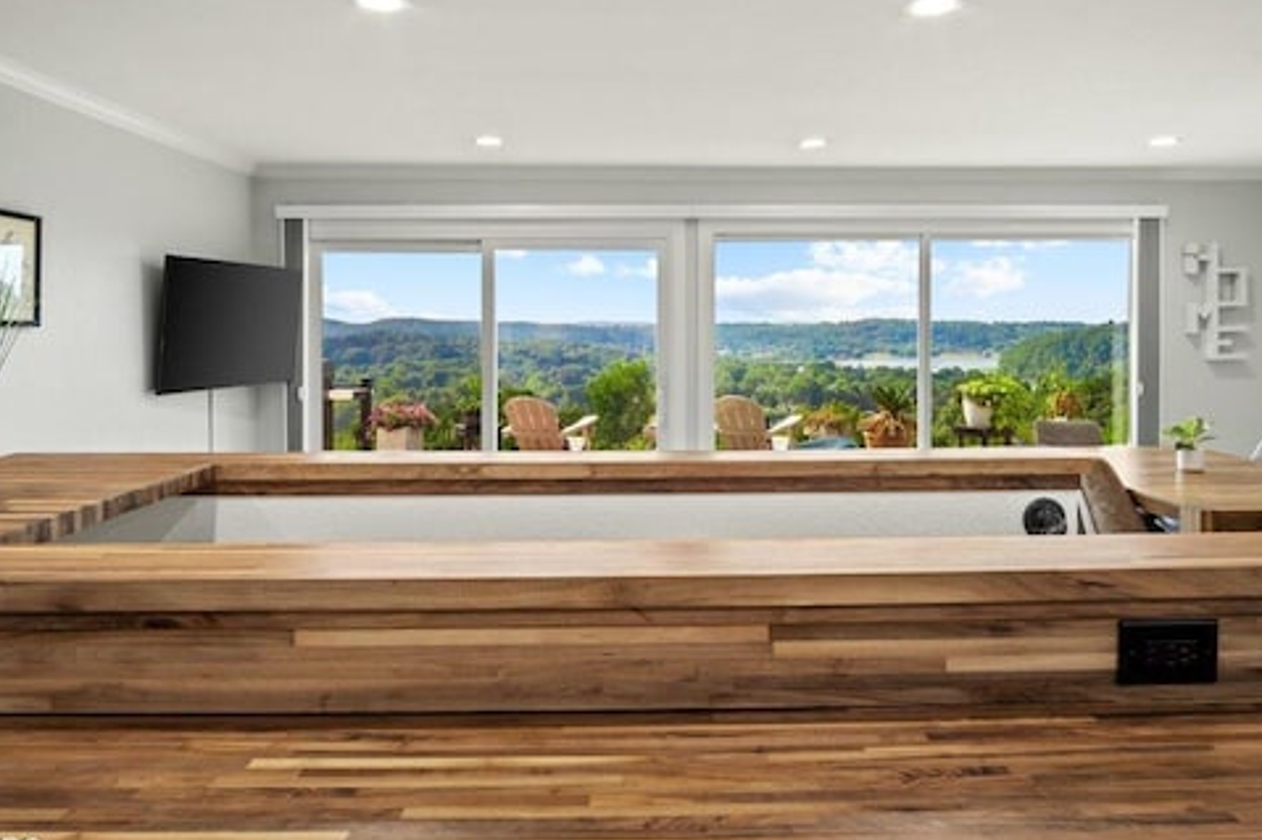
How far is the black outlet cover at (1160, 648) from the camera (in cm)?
118.4
